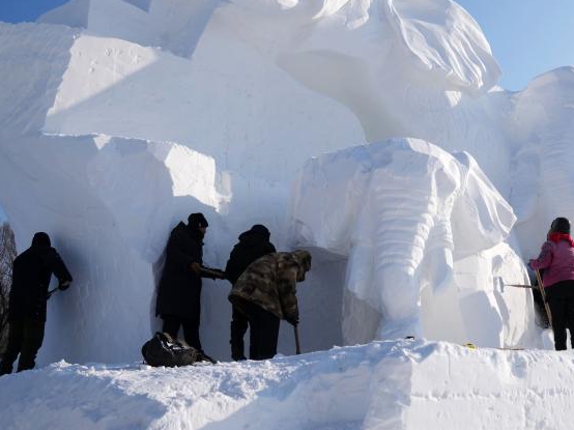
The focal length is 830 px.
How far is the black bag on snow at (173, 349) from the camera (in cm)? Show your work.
Endpoints: (140, 352), (197, 353)
Real size ≈ 27.9 cm
Size in the image = √((197 - 140)² + (353 - 352)²) = 57 px
Depth = focal length × real size / size in the image = 830 × 27.9 / 57 = 406.3 cm
